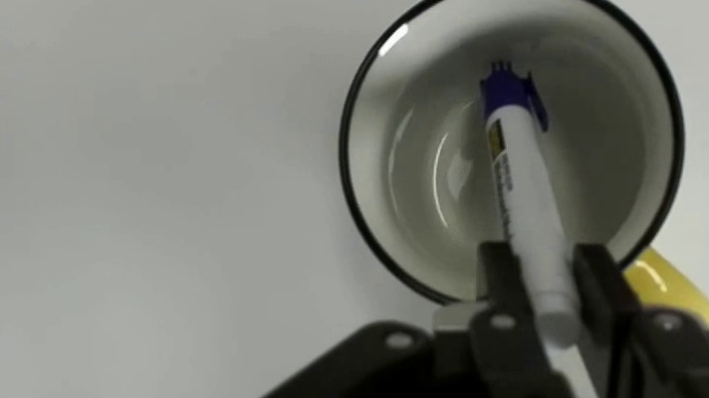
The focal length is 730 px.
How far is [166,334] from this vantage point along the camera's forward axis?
12.59 inches

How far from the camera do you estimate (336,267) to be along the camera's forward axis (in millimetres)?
298

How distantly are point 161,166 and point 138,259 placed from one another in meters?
0.042

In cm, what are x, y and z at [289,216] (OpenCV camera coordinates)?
(-2.7, 0.7, 30.7)

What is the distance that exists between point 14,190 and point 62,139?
3.3 centimetres

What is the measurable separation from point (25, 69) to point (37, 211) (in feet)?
0.221

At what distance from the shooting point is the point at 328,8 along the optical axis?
1.017 feet

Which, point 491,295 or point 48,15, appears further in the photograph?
point 48,15

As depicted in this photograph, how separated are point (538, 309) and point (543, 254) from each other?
1.8cm

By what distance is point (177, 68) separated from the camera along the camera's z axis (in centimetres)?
33.0

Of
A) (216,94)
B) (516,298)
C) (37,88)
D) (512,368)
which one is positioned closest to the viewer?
(512,368)

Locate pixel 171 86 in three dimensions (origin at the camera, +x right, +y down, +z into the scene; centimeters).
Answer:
(-8.0, -5.0, 33.0)

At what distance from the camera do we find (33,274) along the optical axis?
0.343 metres

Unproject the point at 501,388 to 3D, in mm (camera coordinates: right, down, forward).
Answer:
(20, 26, 100)

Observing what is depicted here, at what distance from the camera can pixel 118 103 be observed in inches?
13.28

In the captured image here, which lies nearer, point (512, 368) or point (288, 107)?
point (512, 368)

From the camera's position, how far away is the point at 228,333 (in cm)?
31.1

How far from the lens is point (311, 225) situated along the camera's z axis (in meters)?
0.303

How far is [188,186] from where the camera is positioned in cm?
32.3

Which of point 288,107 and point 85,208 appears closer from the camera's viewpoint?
point 288,107

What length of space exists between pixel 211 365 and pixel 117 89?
0.428 ft

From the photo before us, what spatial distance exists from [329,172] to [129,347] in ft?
0.382

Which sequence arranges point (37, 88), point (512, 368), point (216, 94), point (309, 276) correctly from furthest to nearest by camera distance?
point (37, 88), point (216, 94), point (309, 276), point (512, 368)
